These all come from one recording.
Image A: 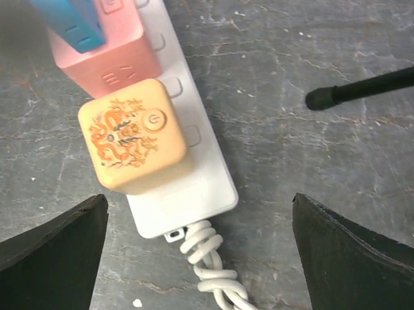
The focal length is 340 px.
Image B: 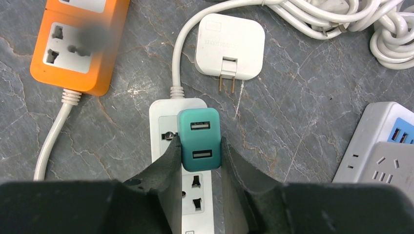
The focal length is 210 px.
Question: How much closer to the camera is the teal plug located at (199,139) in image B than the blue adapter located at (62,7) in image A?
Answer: 1.2 inches.

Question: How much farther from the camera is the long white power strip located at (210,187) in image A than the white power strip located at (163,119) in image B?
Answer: 3.2 inches.

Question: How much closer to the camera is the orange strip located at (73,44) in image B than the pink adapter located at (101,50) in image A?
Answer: 1.9 inches.

